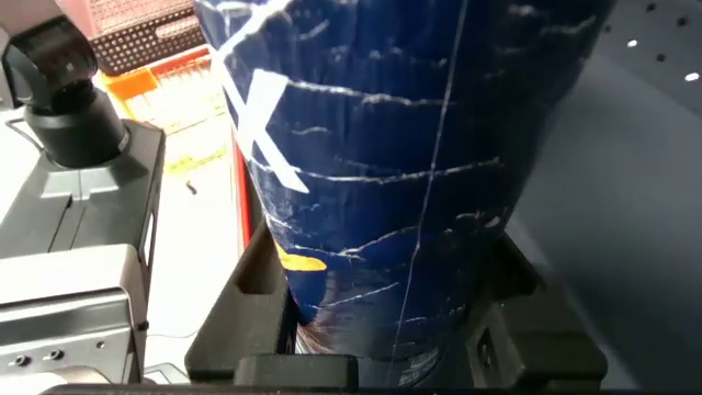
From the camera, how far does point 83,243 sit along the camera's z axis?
14.38 inches

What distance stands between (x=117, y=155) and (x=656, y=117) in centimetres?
51.1

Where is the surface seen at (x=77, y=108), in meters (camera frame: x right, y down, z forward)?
(-0.285, -0.093, 0.378)

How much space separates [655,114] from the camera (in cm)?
22.7

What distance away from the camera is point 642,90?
24.4 centimetres

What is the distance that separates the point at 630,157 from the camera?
8.45 inches

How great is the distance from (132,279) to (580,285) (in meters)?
0.378

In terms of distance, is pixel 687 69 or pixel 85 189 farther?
pixel 85 189

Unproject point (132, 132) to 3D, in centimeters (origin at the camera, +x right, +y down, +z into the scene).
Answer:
(-27.1, -8.1, 45.1)

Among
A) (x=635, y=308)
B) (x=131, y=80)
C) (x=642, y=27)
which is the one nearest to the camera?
(x=635, y=308)

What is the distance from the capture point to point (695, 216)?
192mm

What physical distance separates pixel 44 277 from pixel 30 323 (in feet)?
0.133

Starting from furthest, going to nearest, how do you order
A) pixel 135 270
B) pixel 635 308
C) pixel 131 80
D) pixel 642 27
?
pixel 131 80
pixel 135 270
pixel 642 27
pixel 635 308

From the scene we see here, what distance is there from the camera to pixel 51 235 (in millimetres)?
367

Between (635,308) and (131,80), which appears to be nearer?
(635,308)

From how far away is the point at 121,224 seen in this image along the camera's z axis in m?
0.387

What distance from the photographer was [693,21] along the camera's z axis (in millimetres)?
230

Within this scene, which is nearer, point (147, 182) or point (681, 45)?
point (681, 45)

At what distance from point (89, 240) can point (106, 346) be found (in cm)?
10.9

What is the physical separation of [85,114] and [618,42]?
506 millimetres

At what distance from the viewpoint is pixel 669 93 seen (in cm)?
23.6

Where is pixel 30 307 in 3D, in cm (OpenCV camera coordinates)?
(-28.5, 10.1, 32.3)

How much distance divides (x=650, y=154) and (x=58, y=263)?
1.591 feet
